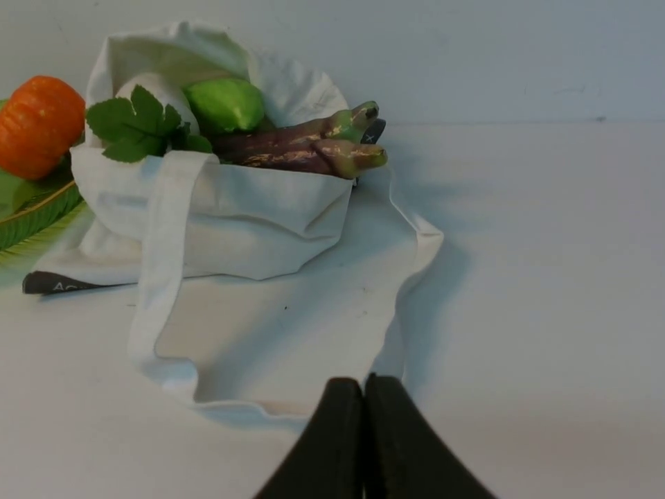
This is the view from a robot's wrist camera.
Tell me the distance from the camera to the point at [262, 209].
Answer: ~39.8 cm.
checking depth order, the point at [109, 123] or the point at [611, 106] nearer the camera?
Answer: The point at [109, 123].
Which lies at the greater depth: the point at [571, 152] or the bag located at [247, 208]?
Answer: The point at [571, 152].
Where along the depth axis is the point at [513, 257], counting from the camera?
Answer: ~41.0 cm.
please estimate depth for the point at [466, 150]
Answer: ~53.4 cm.
